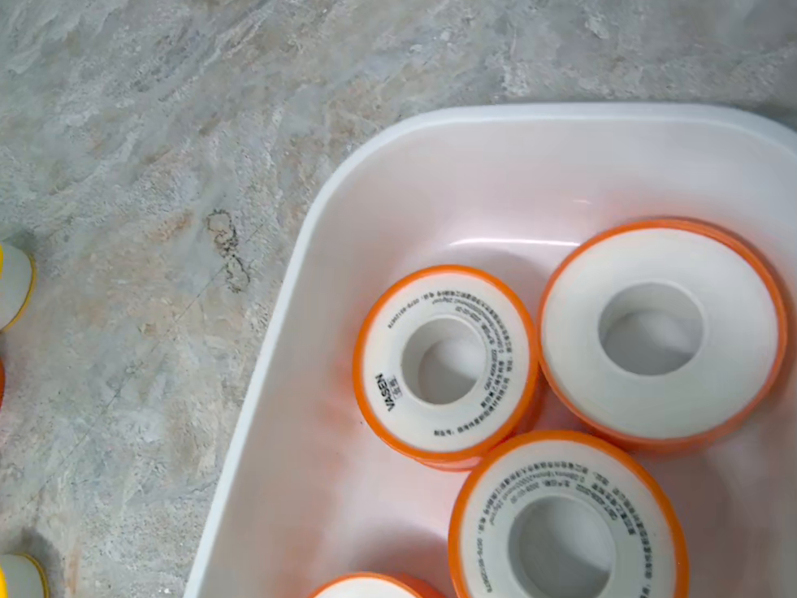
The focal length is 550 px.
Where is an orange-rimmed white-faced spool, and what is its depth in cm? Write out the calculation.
Location: (566, 533)
Endpoints: (454, 584), (677, 522)
Apparent size = sqrt((677 - 454)^2 + (584 - 522)^2) = 231 px
True size ≈ 6.8 cm
Depth = focal length * true size / apparent size = 550 * 6.8 / 231 = 16.2 cm
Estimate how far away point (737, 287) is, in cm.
16.5
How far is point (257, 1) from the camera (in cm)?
35.3
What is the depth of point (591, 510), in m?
0.168
